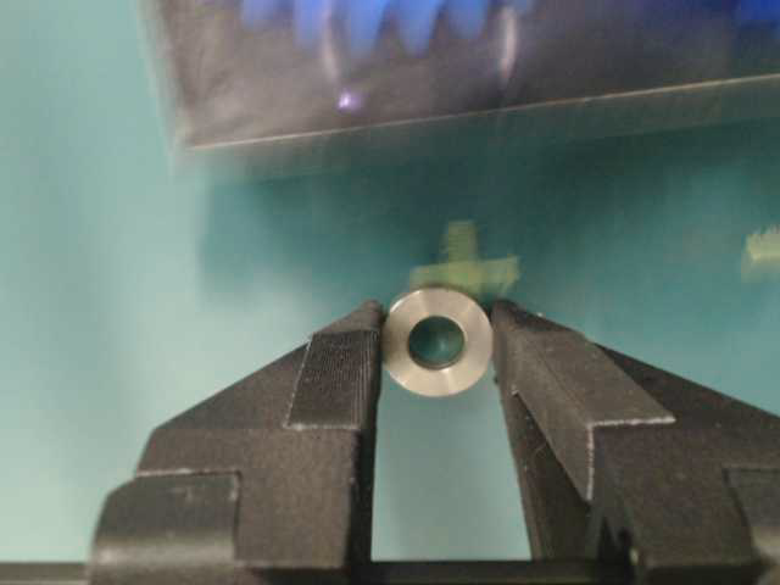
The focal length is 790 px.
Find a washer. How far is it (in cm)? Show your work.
Location: (423, 304)
Edges: (437, 288), (437, 396)
Apparent size = 396 − 288 = 108 px
Physical size ≈ 2.4 cm
Depth = focal length × physical size / apparent size = 790 × 2.4 / 108 = 17.6 cm
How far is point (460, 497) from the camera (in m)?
0.20
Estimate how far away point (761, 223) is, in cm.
16.9
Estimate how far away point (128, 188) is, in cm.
17.1
